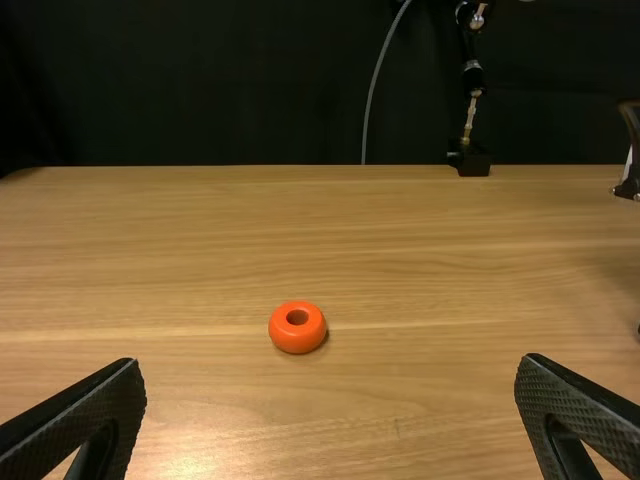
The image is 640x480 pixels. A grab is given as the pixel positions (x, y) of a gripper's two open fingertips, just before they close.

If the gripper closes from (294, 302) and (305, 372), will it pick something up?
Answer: Yes

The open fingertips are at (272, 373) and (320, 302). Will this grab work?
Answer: Yes

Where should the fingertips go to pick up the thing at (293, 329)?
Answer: [[255, 335], [338, 332]]

